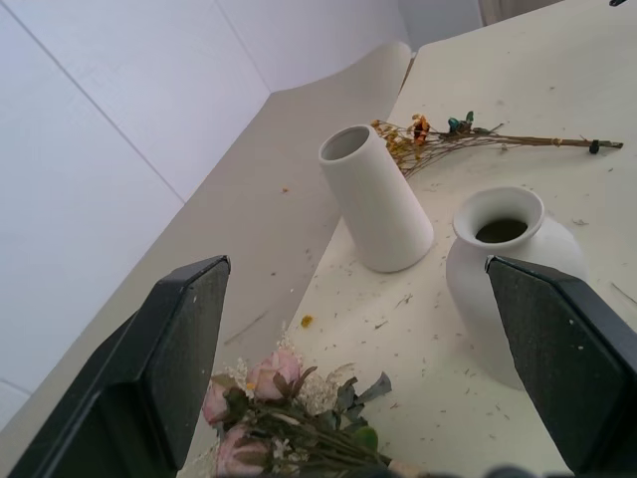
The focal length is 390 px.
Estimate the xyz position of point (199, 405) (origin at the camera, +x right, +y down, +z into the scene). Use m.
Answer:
(-0.025, 0.034, 0.080)

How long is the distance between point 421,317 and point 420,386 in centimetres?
6.6

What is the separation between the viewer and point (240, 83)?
3.087 ft

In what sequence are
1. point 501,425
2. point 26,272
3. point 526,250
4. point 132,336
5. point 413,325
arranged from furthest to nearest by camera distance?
point 26,272 → point 413,325 → point 501,425 → point 526,250 → point 132,336

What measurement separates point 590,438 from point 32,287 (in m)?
0.705

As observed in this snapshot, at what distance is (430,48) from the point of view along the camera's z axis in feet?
2.495

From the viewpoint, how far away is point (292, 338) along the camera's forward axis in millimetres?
416

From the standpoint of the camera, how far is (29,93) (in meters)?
0.582

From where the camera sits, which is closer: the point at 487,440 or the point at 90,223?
the point at 487,440

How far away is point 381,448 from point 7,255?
0.580 m

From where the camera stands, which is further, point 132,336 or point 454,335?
point 454,335

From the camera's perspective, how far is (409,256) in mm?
391

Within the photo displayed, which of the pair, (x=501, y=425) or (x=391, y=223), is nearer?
(x=501, y=425)

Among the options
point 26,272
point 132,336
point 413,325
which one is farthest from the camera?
point 26,272

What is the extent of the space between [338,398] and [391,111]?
1.640 feet

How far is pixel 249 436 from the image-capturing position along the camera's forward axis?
0.289 meters

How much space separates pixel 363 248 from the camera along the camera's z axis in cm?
39.4

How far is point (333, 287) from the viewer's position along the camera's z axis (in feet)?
1.436

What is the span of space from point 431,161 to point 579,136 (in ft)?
0.534

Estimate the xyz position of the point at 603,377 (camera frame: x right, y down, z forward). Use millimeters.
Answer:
(46, 22, 62)

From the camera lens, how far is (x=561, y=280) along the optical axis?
0.251 feet

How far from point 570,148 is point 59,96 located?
72.8cm

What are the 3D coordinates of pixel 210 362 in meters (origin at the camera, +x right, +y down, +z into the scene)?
(-0.025, 0.027, 0.088)
